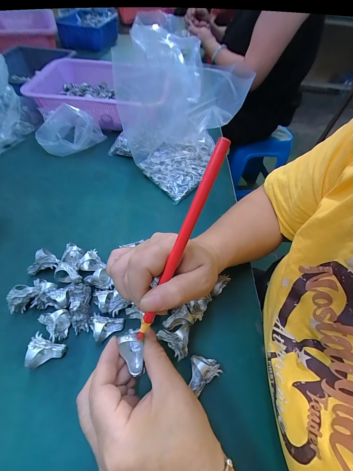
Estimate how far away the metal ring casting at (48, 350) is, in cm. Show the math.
Opposite edges: (42, 333), (26, 367)
True size across the line of sight ~ 4.1 cm
Apparent size = sqrt((42 - 26)**2 + (367 - 333)**2) = 38 px
Focal length ~ 210 px
Depth = focal length * true size / apparent size = 210 * 4.1 / 38 = 22.7 cm
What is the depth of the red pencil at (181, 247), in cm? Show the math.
Opposite edges: (225, 138), (141, 339)
True size across the line of sight ~ 16.7 cm
Apparent size = sqrt((225 - 141)**2 + (339 - 138)**2) = 218 px
Depth = focal length * true size / apparent size = 210 * 16.7 / 218 = 16.1 cm
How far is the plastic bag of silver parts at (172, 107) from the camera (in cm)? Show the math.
Opposite edges: (115, 47), (220, 127)
True size across the line of sight ~ 24.0 cm
Apparent size = sqrt((220 - 115)**2 + (127 - 47)**2) = 132 px
Depth = focal length * true size / apparent size = 210 * 24.0 / 132 = 38.2 cm
